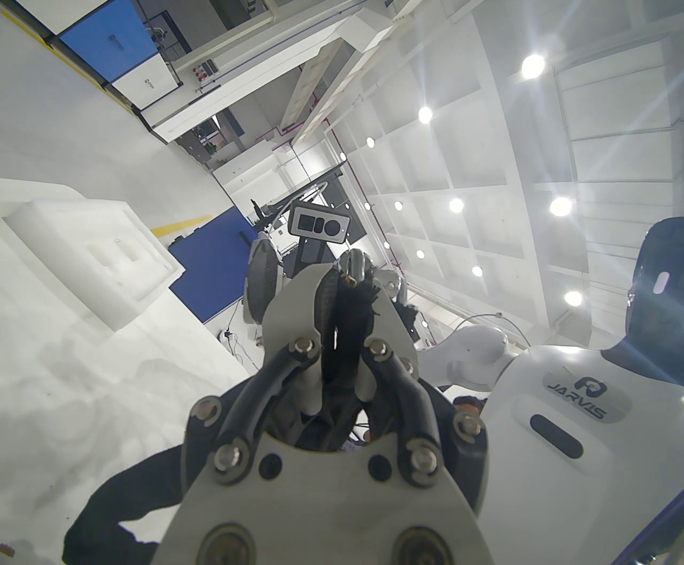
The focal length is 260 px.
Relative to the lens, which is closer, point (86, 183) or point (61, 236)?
point (61, 236)

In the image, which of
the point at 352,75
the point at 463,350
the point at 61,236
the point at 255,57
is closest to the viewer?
the point at 61,236

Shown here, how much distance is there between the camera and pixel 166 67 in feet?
12.171

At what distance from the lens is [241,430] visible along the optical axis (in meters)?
0.063

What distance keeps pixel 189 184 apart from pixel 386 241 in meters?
5.686

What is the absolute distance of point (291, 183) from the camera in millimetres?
7635

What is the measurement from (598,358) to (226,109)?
8.503m

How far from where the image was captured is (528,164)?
125.90 inches

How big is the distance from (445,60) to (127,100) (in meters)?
5.355

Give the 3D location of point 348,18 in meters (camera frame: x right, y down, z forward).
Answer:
(0.354, -4.333, 3.851)

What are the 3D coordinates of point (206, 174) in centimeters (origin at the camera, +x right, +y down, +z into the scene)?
(-319.9, -299.3, 663.8)

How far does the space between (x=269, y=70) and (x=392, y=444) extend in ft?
20.122

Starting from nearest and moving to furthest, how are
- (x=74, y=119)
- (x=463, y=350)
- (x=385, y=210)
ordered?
(x=463, y=350), (x=74, y=119), (x=385, y=210)

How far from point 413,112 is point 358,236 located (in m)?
4.045

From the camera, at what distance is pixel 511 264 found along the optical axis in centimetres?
442.5

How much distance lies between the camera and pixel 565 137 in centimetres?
264.2

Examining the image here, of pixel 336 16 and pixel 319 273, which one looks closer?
pixel 319 273

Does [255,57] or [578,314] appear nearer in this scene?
[578,314]

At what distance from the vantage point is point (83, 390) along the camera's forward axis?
262mm

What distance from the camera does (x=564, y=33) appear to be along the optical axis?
202.8cm

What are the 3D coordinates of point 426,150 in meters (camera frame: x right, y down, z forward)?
(1.907, -2.608, 4.782)

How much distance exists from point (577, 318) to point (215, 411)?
213.60 inches

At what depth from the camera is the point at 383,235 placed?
818.5 cm
